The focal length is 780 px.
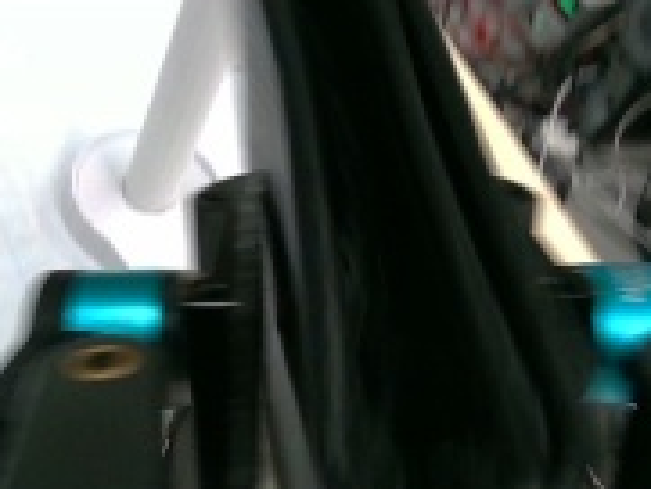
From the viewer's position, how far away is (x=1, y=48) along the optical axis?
1.033 ft

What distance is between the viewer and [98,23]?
34.4 centimetres

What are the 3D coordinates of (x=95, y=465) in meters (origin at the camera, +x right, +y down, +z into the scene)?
(-0.018, 0.018, 0.061)

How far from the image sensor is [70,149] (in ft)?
0.987

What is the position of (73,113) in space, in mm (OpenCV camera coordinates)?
(-101, -52, 312)

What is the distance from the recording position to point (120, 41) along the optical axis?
34.3 centimetres

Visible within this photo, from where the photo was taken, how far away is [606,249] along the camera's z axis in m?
1.472

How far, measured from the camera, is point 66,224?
28.2 cm

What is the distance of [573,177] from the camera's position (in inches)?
60.45

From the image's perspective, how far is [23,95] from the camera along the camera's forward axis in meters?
0.306

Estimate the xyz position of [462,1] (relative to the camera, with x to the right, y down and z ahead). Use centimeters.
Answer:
(28.9, -51.6, 170.5)

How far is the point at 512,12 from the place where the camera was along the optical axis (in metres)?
1.729
